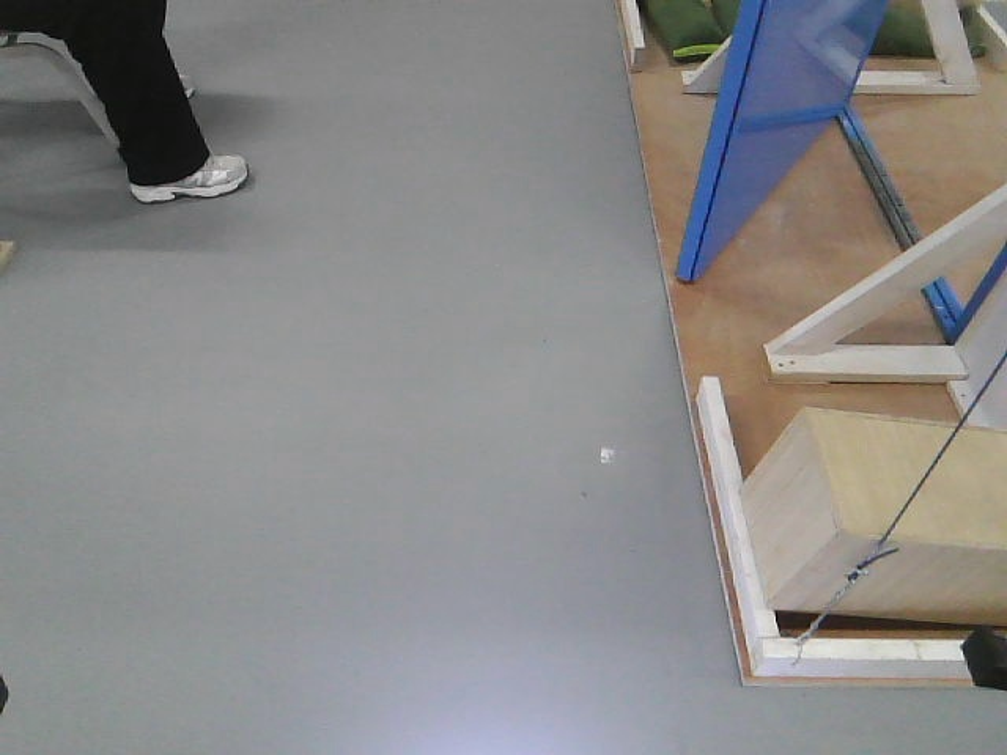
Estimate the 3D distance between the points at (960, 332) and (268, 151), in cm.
179.0
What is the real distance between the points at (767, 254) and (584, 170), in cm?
54.2
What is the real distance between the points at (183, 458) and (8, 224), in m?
0.91
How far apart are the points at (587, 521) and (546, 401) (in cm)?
28.7
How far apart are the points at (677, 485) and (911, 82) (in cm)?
164.4
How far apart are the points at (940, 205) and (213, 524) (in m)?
1.87
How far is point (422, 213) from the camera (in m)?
2.02
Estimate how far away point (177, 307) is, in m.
1.82
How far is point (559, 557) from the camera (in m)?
1.40
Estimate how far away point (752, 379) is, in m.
1.64
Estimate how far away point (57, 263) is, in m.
1.94
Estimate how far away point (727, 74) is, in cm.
144.6
